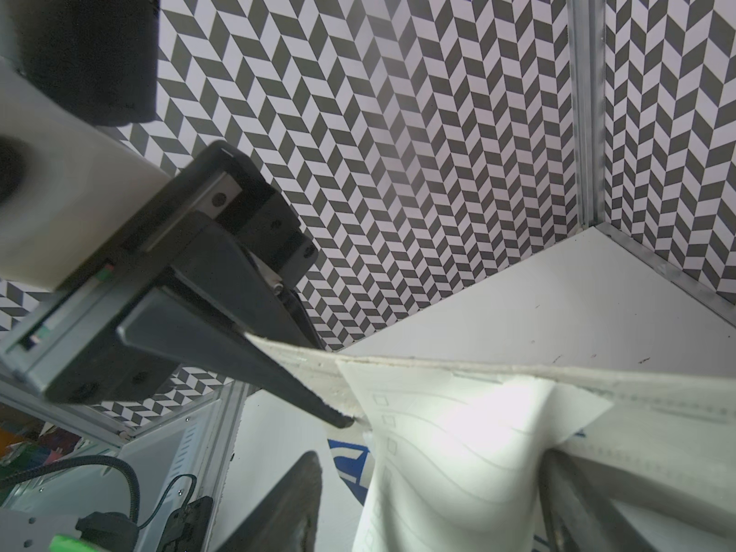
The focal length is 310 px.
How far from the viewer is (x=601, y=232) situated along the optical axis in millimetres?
500

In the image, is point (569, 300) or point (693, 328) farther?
point (569, 300)

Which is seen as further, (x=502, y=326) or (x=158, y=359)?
(x=502, y=326)

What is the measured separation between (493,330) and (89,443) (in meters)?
0.86

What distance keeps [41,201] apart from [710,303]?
557 millimetres

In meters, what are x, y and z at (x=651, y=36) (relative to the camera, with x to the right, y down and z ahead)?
(0.318, -0.253, 0.318)

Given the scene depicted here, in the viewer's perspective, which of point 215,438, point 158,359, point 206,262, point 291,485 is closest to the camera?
point 291,485

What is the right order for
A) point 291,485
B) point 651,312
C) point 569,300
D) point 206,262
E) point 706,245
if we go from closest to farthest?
point 291,485 < point 206,262 < point 706,245 < point 651,312 < point 569,300

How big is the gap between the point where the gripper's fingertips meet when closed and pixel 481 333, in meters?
0.41

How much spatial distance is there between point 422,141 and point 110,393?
432 millimetres

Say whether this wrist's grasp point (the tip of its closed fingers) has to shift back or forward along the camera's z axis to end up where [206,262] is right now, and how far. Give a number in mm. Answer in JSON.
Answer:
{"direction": "forward", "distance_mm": 20}

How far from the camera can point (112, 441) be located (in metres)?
0.66

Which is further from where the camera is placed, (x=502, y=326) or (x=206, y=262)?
(x=502, y=326)

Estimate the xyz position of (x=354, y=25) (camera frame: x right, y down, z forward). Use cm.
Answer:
(-1.2, -27.3, 37.4)

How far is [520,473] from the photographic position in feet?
0.22

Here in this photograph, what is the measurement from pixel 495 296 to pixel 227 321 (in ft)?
1.55

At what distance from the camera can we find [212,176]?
0.442 ft

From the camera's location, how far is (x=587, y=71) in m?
0.40

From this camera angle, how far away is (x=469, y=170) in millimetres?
477

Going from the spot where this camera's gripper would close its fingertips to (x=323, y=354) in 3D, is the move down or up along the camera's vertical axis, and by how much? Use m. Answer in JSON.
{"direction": "up", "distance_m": 0.032}

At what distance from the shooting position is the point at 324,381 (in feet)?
0.34

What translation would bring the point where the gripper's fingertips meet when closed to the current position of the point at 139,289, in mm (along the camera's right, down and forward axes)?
(-89, -50, 17)

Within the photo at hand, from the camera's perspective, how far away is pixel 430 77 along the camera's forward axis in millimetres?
407

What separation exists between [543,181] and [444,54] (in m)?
0.25

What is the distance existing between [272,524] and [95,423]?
78.3 centimetres

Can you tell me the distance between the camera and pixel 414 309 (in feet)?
2.02

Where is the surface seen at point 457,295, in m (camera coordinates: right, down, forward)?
(0.169, 0.034, 0.549)
